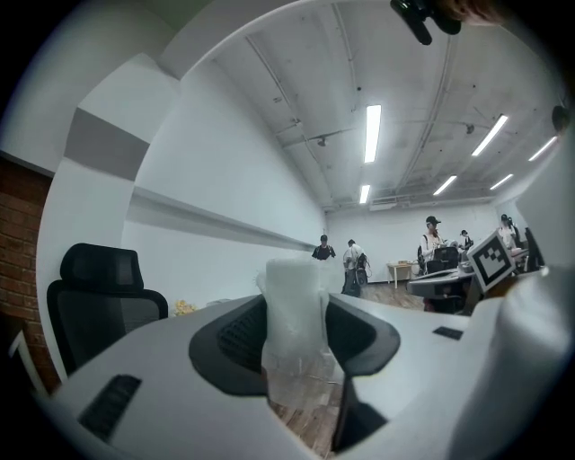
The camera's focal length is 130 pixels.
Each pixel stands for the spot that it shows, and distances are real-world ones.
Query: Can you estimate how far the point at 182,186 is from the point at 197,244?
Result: 435mm
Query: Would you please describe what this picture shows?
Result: A wide-angle view from a gripper shows a whitish, translucent object between its black jaws, in a white-walled room with desks, a black office chair and several people in the background under long ceiling lights.
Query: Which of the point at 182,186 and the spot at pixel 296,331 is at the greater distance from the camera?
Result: The point at 182,186
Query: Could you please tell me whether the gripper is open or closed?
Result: The gripper is open, with its jaws apart around a whitish, translucent object.
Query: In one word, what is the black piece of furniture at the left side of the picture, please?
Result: Chair
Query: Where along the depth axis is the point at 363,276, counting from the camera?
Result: 2823mm
